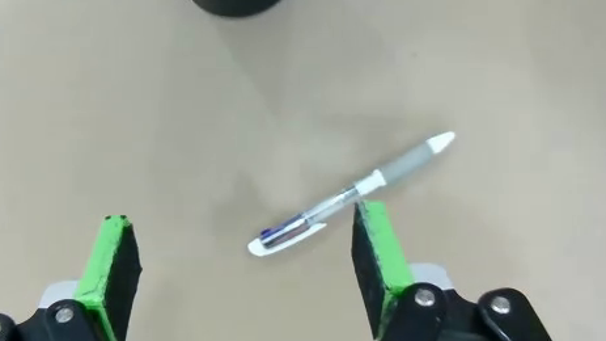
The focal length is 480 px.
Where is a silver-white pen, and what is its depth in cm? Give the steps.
Pixel: (308, 222)
Opposite edges: (252, 252), (452, 141)
Size in pixels = sqrt((452 - 252)^2 + (252 - 141)^2) = 229 px
True size ≈ 14.2 cm
Depth = focal length * true size / size in pixels = 480 * 14.2 / 229 = 29.8 cm
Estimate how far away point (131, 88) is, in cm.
31.8
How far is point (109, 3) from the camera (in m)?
0.327
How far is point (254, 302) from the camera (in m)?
0.291
